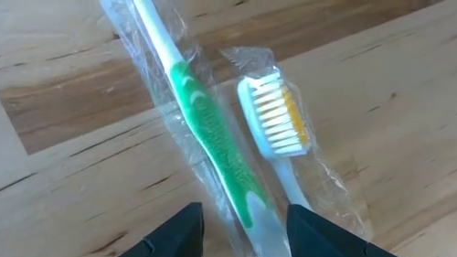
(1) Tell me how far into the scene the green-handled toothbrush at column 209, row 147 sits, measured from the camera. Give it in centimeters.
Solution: 10.0 cm
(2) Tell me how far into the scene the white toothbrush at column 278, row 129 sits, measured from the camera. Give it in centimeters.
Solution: 10.2 cm
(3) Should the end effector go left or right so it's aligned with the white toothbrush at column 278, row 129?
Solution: right
